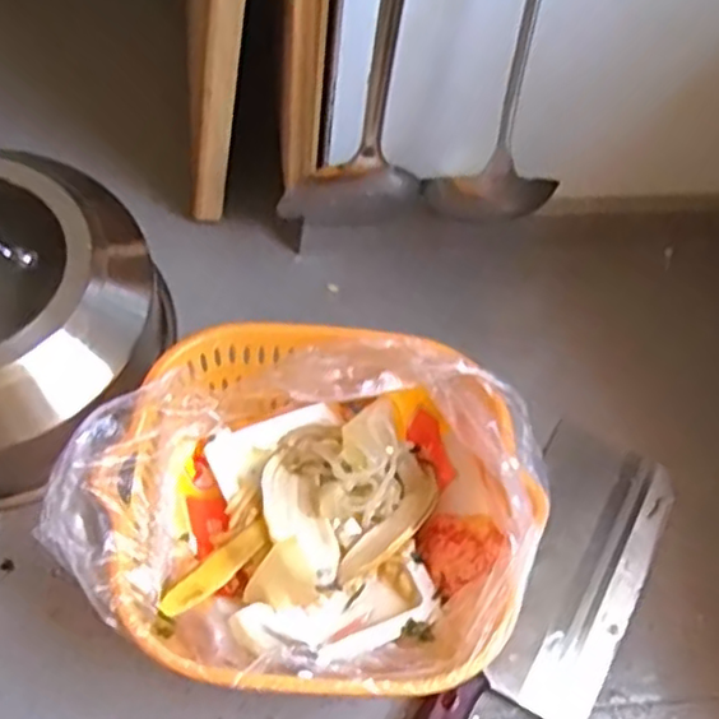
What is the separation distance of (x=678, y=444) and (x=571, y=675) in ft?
0.812

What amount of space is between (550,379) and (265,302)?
24.4cm

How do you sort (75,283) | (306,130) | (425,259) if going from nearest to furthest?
1. (75,283)
2. (306,130)
3. (425,259)

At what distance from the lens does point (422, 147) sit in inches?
23.76

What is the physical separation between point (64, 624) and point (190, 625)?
0.361 feet

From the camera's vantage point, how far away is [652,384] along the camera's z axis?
0.680 meters

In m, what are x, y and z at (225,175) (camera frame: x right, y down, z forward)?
(-0.105, -0.131, 0.639)

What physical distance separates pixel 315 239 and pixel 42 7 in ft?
1.797

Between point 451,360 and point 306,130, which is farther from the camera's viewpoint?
point 306,130

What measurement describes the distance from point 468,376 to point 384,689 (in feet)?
0.614

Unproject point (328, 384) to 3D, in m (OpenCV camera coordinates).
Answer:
(-0.020, 0.019, 0.471)

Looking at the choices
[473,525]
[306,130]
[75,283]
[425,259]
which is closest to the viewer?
[473,525]

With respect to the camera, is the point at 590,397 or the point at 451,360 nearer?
the point at 451,360

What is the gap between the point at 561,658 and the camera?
1.592 ft

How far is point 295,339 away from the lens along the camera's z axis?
512 mm

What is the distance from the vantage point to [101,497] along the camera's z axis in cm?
41.9

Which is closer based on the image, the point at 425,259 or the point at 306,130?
the point at 306,130

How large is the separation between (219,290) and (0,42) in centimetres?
53.8

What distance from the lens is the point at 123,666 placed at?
45.4cm

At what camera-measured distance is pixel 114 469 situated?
1.425 ft

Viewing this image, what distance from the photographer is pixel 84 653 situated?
45.8cm

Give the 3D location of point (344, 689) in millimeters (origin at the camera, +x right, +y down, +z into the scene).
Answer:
(-8, 167, 378)

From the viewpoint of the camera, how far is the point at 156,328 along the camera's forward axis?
1.852ft
